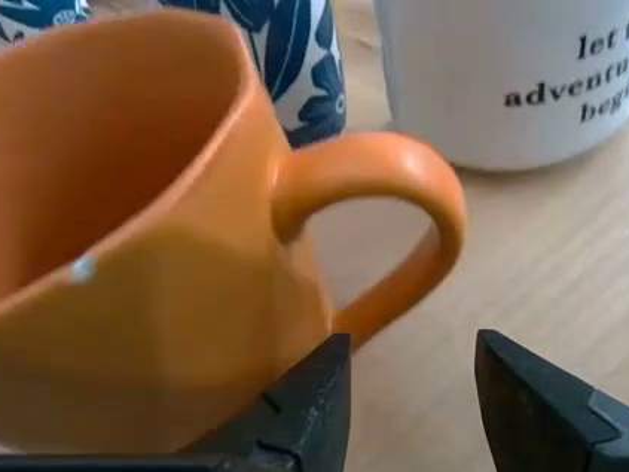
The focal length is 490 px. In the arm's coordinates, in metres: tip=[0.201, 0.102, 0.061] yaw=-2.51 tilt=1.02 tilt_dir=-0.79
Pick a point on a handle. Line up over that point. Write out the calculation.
Handle: pixel (354, 166)
Going straight down, the gripper lands at: (435, 411)
Offset right in the image ~ -0.003 m
Offset up in the image ~ 0.013 m
Image right, in the arm's axes = (cos(yaw), sin(yaw)) = (cos(-2.51), sin(-2.51)) = (-0.807, -0.590)
Image up, in the arm's axes = (-sin(yaw), cos(yaw)) = (0.590, -0.807)
Move = offset right * image right + offset up * image up = -0.003 * (-0.807, -0.590) + 0.013 * (0.590, -0.807) = (0.010, -0.009) m
Goal = tip + move = (0.201, 0.102) + (0.010, -0.009) = (0.211, 0.093) m
Distance to move = sqrt(0.010**2 + (-0.009)**2) = 0.013 m
Lined up already (within 0.02 m)? 0.013 < 0.02, so yes
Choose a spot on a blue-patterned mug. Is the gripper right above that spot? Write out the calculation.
Blue-patterned mug: pixel (289, 27)
Going straight down, the gripper lands at: (435, 411)
Offset right in the image ~ -0.051 m
Offset up in the image ~ 0.175 m
Image right, in the arm's axes = (cos(yaw), sin(yaw)) = (cos(-2.51), sin(-2.51)) = (-0.807, -0.590)
Image up, in the arm's axes = (-sin(yaw), cos(yaw)) = (0.590, -0.807)
Move = offset right * image right + offset up * image up = -0.051 * (-0.807, -0.590) + 0.175 * (0.590, -0.807) = (0.144, -0.111) m
Goal = tip + move = (0.201, 0.102) + (0.144, -0.111) = (0.345, -0.009) m
Distance to move = sqrt(0.144**2 + (-0.111)**2) = 0.182 m
Lined up (within 0.02 m)? 0.182 >= 0.02, so no
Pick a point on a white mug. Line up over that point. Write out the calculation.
White mug: pixel (513, 72)
Going straight down, the gripper lands at: (435, 411)
Offset right in the image ~ 0.037 m
Offset up in the image ~ 0.087 m
Image right, in the arm's axes = (cos(yaw), sin(yaw)) = (cos(-2.51), sin(-2.51)) = (-0.807, -0.590)
Image up, in the arm's axes = (-sin(yaw), cos(yaw)) = (0.590, -0.807)
Move = offset right * image right + offset up * image up = 0.037 * (-0.807, -0.590) + 0.087 * (0.590, -0.807) = (0.021, -0.092) m
Goal = tip + move = (0.201, 0.102) + (0.021, -0.092) = (0.222, 0.010) m
Distance to move = sqrt(0.021**2 + (-0.092)**2) = 0.094 m
Lined up already (within 0.02 m)? 0.094 >= 0.02, so no
